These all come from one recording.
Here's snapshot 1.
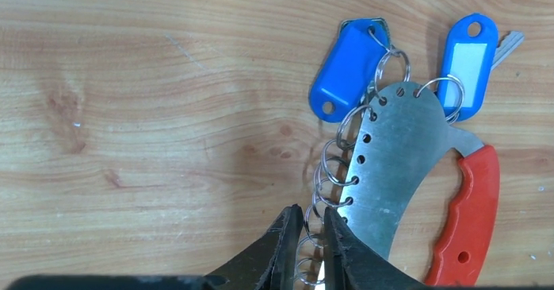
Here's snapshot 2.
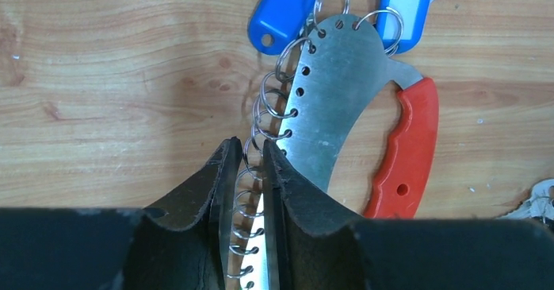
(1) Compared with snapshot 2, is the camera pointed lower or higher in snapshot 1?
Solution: Higher.
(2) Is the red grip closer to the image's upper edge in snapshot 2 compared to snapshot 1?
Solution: Yes.
